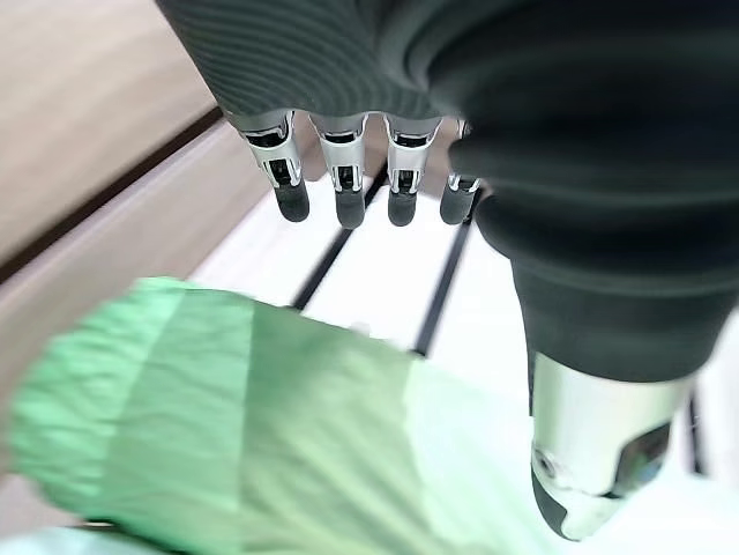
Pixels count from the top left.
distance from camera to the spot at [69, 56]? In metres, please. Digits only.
0.123

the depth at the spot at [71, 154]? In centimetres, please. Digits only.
12.4

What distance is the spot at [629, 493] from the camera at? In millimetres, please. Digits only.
67

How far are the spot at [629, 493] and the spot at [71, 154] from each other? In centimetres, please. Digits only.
18.3

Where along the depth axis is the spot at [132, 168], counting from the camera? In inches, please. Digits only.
5.7

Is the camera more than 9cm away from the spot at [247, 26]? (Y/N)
N

